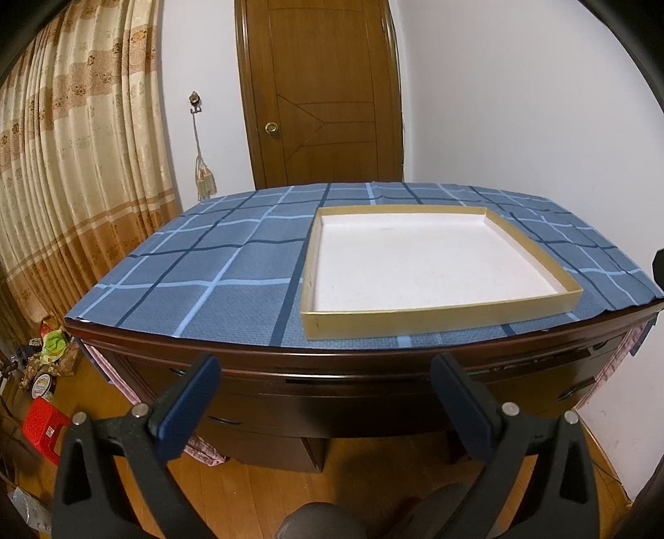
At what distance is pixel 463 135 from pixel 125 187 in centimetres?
178.6

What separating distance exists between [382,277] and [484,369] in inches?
5.59

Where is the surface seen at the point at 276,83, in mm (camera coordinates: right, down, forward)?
(-276, -1142, 1091)

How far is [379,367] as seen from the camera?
7.61 inches

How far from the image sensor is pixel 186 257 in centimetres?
35.6

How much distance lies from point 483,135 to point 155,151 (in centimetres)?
158.5

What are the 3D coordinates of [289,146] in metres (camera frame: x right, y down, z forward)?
(-0.212, -0.807, 1.327)

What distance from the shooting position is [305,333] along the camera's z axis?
20.1 cm

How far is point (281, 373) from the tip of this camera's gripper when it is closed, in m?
0.094

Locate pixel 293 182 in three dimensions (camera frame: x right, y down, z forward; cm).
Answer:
(-19.4, -61.8, 144.8)

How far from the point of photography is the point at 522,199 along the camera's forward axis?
0.505 meters

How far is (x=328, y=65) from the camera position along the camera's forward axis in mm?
1096

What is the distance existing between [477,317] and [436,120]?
52.17 inches

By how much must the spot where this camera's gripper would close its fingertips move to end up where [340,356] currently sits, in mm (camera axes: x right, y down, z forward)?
(12, 21, 60)

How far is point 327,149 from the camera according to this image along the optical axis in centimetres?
139.8

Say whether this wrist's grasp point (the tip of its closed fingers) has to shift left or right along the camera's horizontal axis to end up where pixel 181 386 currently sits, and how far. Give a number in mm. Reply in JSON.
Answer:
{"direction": "left", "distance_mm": 53}

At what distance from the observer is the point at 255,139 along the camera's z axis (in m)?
1.244

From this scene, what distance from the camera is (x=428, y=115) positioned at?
3.556ft

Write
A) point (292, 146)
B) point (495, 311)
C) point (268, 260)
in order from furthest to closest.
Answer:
1. point (292, 146)
2. point (268, 260)
3. point (495, 311)

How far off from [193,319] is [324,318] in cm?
14.2

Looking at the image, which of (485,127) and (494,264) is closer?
(494,264)

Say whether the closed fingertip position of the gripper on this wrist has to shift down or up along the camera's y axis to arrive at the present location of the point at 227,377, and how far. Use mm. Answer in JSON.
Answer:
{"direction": "down", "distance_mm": 54}

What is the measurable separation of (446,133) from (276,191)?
3.228ft

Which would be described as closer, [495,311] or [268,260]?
[495,311]

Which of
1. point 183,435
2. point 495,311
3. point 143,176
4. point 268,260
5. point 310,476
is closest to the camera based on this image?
point 183,435

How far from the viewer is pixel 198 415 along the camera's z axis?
0.080 metres

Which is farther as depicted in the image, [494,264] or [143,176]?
[143,176]
